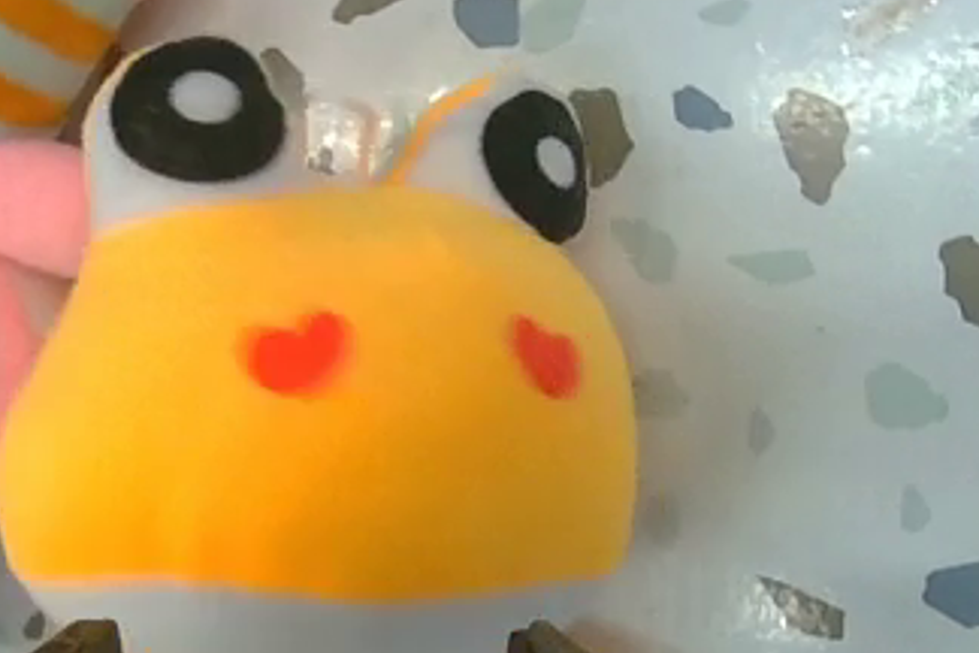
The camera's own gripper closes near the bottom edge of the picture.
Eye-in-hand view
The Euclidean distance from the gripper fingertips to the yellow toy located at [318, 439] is 1.4 inches.
